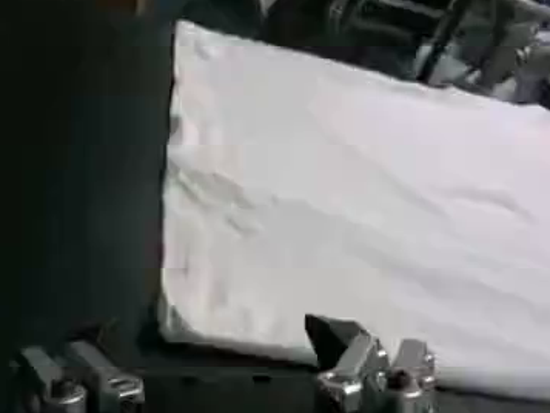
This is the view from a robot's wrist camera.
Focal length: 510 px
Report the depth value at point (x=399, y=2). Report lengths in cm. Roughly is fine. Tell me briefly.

383 cm from the camera.

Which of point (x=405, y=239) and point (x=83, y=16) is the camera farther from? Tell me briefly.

Farther: point (x=83, y=16)

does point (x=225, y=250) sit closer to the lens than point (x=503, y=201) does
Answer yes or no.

yes

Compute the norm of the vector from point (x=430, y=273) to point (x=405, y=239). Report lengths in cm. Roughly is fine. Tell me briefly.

approx 3 cm

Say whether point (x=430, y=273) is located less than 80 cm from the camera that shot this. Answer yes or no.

yes

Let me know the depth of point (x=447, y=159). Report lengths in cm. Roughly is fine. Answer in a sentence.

Its depth is about 53 cm.

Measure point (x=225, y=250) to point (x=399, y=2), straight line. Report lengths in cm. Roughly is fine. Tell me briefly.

391 cm

